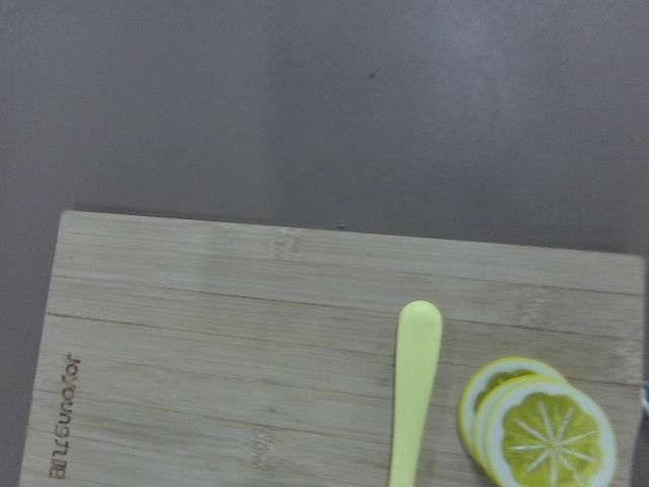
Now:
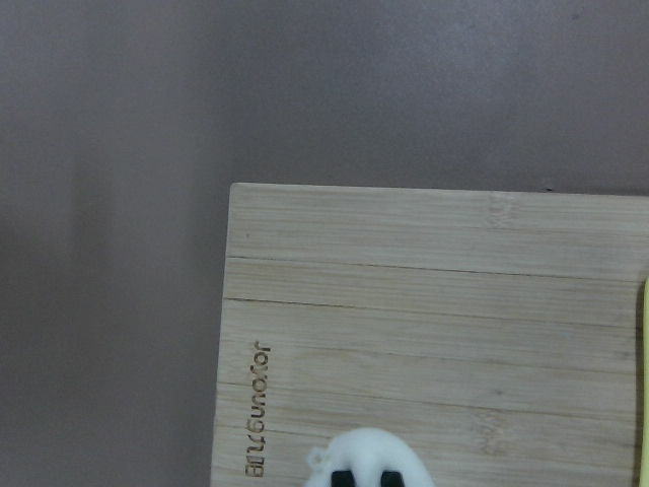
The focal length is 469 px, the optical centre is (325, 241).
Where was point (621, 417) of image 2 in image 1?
[376, 439]
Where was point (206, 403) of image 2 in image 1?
[26, 409]
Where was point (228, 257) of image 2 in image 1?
[53, 276]
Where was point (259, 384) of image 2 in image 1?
[68, 392]
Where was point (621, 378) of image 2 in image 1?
[378, 403]
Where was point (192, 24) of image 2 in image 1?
[44, 69]
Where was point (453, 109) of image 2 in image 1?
[257, 151]
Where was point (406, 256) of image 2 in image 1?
[202, 281]
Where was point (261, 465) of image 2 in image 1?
[63, 468]
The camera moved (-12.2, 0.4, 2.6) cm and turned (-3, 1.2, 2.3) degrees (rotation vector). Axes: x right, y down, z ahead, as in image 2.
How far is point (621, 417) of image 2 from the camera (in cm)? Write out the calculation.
Same point in image 1: (376, 439)
Lens distortion: small
With the camera's turn undone = (376, 439) rotated by (3, -1.2, -2.3) degrees = (372, 408)
Disparity in x = 372 - 621 = -249 px
Pixels from centre = 372 - 325 = 47 px
Depth = (focal length · move right - pixels from centre · move ahead) / disparity = (469 · (-12.2) - 47 · 2.6) / (-249) = (-5721.8 - 122.2) / (-249) = -5844 / (-249) = 23.5 cm
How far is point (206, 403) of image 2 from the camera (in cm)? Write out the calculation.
Same point in image 1: (26, 409)
Lens distortion: small
With the camera's turn undone = (26, 409) rotated by (3, -1.2, -2.3) degrees = (24, 396)
Disparity in x = 24 - 206 = -182 px
Pixels from centre = 24 - 325 = -301 px
Depth = (focal length · move right - pixels from centre · move ahead) / disparity = (469 · (-12.2) - (-301) · 2.6) / (-182) = (-5721.8 - (-782.6)) / (-182) = -4939.2 / (-182) = 27.1 cm
